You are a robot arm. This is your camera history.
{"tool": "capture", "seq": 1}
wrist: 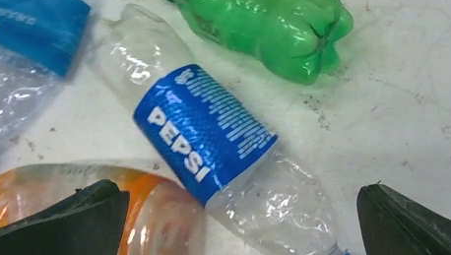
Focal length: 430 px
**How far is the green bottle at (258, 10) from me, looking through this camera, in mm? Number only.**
258

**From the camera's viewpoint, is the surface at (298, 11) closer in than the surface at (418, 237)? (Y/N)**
N.

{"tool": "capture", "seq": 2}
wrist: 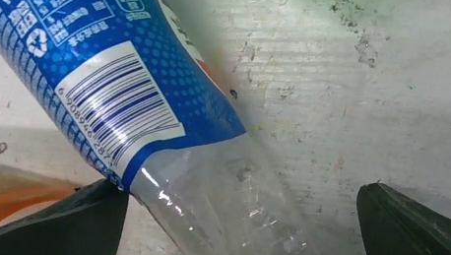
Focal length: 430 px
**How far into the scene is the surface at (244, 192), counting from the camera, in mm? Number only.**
129

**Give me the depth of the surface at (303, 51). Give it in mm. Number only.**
158

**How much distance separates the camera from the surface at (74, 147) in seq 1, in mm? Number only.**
332

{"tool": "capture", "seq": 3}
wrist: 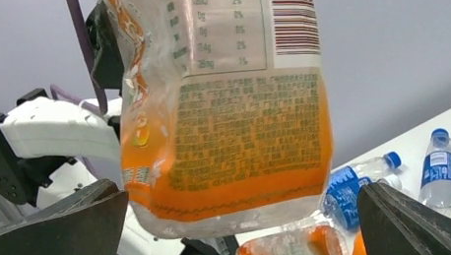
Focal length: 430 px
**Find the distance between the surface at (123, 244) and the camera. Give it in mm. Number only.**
543

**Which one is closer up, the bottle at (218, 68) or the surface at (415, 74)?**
bottle at (218, 68)

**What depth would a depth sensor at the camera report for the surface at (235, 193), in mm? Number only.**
127

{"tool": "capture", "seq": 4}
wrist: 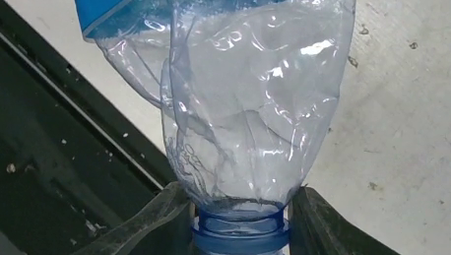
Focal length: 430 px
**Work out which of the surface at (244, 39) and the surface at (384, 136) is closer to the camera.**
surface at (244, 39)

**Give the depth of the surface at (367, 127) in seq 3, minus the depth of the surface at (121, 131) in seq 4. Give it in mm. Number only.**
530

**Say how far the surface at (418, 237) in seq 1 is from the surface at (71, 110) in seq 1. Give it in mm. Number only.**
299

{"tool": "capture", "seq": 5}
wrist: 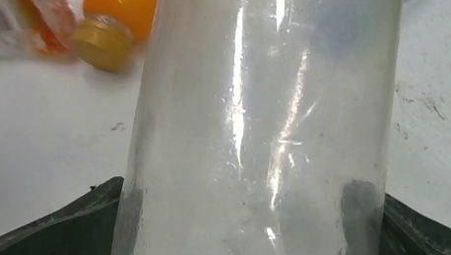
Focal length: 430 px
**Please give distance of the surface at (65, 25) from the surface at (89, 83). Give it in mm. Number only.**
45

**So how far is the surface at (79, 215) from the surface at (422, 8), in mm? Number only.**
329

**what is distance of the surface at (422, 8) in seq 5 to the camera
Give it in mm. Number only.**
340

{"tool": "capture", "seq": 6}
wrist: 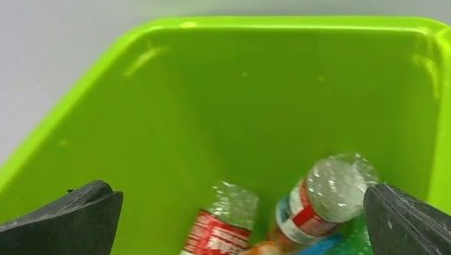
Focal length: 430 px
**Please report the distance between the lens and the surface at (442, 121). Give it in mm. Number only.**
237

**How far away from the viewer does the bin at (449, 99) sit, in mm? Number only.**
246

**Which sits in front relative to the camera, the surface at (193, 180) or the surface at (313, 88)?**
surface at (313, 88)

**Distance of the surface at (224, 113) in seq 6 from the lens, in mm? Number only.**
443

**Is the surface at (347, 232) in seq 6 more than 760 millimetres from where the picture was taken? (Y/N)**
N.

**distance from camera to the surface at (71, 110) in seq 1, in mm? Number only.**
342

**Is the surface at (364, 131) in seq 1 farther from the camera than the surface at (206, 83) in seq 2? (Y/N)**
Y.

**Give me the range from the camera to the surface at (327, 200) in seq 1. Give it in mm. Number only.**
273

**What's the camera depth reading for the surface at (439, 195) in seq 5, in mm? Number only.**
262

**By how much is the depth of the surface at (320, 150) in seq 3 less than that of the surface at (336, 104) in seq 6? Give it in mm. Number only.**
239

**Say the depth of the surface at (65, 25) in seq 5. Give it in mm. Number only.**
325

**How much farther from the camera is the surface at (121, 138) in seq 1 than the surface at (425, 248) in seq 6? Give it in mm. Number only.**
226

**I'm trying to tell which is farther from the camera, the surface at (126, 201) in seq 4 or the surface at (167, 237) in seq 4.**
surface at (126, 201) in seq 4

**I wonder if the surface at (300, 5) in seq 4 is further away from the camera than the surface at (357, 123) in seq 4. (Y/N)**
N.

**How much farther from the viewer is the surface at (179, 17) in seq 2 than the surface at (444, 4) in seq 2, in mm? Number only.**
25

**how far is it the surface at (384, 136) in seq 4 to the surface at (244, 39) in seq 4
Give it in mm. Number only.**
231

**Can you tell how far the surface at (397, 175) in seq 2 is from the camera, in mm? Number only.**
151

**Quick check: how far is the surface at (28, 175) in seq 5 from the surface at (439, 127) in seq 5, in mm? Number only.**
284

